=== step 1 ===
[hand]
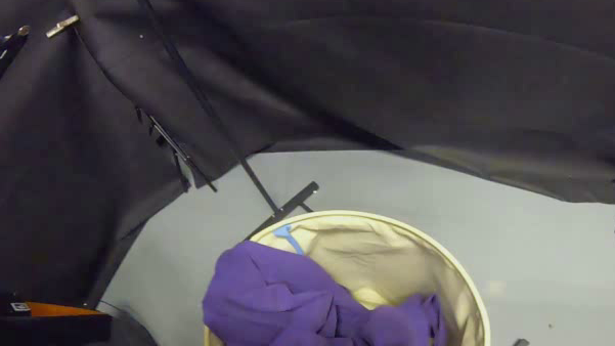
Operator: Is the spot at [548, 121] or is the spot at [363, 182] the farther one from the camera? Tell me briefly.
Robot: The spot at [363, 182], I'd say.
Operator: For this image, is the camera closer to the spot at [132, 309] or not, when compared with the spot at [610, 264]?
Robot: no
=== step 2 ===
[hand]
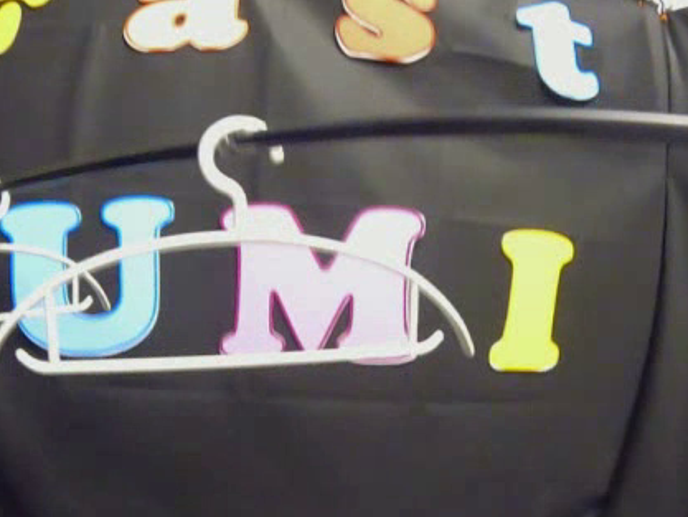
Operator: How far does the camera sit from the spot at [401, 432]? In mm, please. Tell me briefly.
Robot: About 881 millimetres.
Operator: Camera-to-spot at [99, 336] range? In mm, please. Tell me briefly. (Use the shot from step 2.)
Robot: That's 806 millimetres.
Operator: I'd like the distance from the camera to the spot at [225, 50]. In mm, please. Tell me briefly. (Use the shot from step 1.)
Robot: Around 802 millimetres.
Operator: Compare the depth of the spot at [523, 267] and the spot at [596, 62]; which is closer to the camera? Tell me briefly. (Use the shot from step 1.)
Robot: The spot at [596, 62] is nearer.
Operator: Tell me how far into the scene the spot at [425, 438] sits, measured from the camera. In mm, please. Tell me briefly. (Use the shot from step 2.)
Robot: Somewhere near 888 millimetres.
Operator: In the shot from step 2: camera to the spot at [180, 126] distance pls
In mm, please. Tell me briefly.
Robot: Close to 857 millimetres.
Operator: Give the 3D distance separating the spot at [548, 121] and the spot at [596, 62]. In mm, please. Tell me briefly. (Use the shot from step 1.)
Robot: That's roughly 244 millimetres.
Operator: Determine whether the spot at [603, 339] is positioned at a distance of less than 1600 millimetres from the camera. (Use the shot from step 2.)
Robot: yes
